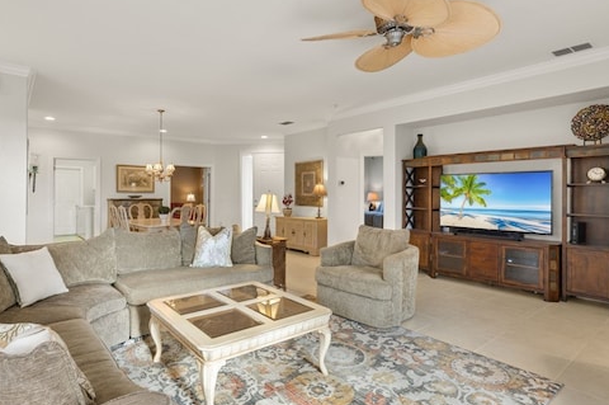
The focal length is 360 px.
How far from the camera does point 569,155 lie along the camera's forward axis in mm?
4221

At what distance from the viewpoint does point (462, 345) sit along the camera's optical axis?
2.98 m

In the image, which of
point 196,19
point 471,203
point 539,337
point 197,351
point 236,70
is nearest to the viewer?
point 197,351

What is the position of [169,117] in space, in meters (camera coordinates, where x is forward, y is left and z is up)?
(6.08, 2.41, 1.50)

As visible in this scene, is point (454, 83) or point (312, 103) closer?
point (454, 83)

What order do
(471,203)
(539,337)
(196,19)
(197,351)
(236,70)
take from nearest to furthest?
(197,351)
(196,19)
(539,337)
(236,70)
(471,203)

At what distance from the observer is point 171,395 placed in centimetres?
206

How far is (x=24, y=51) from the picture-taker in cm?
314

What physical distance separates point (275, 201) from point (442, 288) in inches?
93.8

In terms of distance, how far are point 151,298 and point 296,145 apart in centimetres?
528

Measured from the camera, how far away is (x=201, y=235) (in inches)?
144

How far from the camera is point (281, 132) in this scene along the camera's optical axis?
769 centimetres

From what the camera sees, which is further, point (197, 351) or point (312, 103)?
point (312, 103)

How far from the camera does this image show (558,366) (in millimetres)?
2706

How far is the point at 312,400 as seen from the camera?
2.11 meters

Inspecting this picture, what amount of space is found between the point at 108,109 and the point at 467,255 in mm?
5736

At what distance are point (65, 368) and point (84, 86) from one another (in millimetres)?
4356

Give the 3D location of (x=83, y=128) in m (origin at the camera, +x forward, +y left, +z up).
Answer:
(6.81, 4.50, 1.49)

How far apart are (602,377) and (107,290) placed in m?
3.60

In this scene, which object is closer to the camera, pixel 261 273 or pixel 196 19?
pixel 196 19

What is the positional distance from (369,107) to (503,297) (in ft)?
10.1

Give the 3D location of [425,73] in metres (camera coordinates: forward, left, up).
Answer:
(4.10, -1.32, 1.44)

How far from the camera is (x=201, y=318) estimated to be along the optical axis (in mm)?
2269
